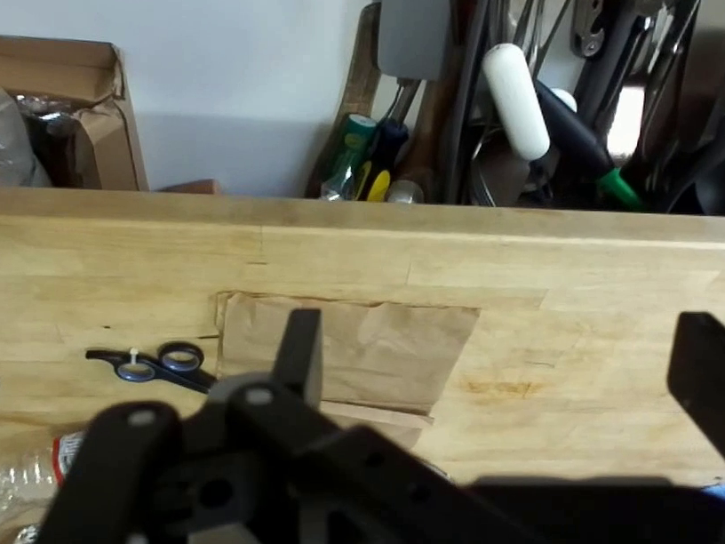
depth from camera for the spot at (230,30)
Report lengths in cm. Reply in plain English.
Roughly 47.4 centimeters.
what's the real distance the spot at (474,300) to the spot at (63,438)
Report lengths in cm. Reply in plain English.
roughly 33.6 centimeters
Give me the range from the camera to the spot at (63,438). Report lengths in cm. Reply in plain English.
Roughly 51.1 centimeters from the viewpoint.
